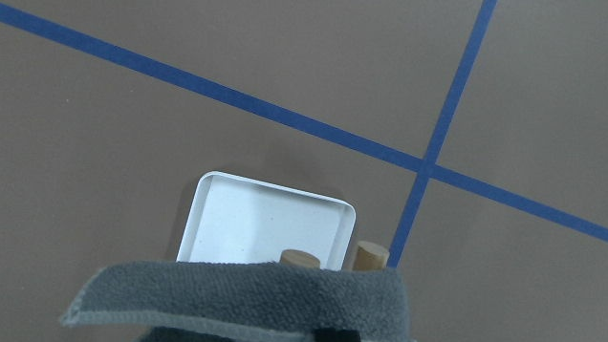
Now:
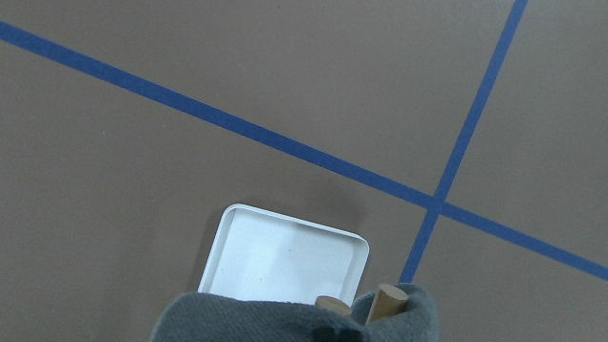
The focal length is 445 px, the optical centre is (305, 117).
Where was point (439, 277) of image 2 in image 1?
[431, 244]
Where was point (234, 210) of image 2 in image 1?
[211, 178]
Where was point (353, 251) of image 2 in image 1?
[339, 218]
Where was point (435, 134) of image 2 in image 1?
[421, 94]
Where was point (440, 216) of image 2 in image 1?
[431, 179]
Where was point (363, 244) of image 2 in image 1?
[350, 210]
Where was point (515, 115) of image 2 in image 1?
[506, 72]
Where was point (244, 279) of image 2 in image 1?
[225, 250]
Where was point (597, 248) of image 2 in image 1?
[598, 211]
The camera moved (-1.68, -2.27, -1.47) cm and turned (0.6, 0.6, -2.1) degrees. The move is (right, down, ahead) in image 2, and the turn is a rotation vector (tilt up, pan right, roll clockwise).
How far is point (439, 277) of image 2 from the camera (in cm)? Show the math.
Match in image 1: (431, 244)
Lens distortion: small
Corrected for the turn = (431, 244) rotated by (-0.6, -0.6, 2.1) degrees = (422, 253)
Disparity in y = 253 - 277 = -24 px
Pixels from centre = 253 - 117 = 136 px
Depth = (focal length * move down - pixels from centre * move ahead) / disparity = (445 * (-2.27) - 136 * (-1.47)) / (-24) = (-1010.15 - (-199.92)) / (-24) = -810.23 / (-24) = 33.8 cm
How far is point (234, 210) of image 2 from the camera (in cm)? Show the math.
Match in image 1: (211, 178)
Lens distortion: small
Corrected for the turn = (211, 178) rotated by (-0.6, -0.6, 2.1) degrees = (204, 179)
Disparity in y = 179 - 210 = -31 px
Pixels from centre = 179 - 117 = 62 px
Depth = (focal length * move down - pixels from centre * move ahead) / disparity = (445 * (-2.27) - 62 * (-1.47)) / (-31) = (-1010.15 - (-91.14)) / (-31) = -919.01 / (-31) = 29.6 cm
